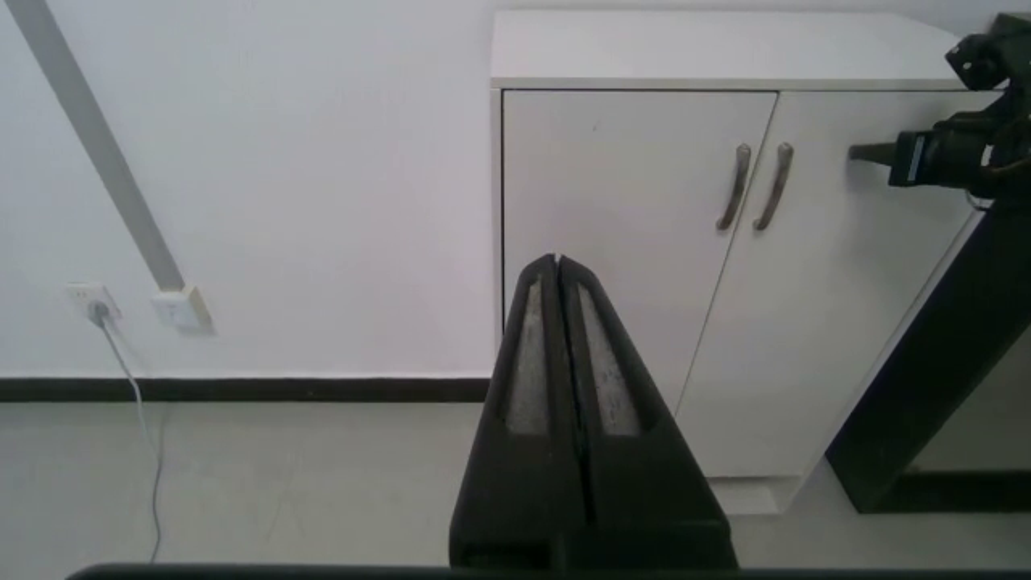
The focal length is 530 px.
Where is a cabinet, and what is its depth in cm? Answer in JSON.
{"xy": [627, 210], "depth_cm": 48.9}
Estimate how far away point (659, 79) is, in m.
0.41
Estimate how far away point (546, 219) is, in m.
0.49
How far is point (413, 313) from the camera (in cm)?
91.4
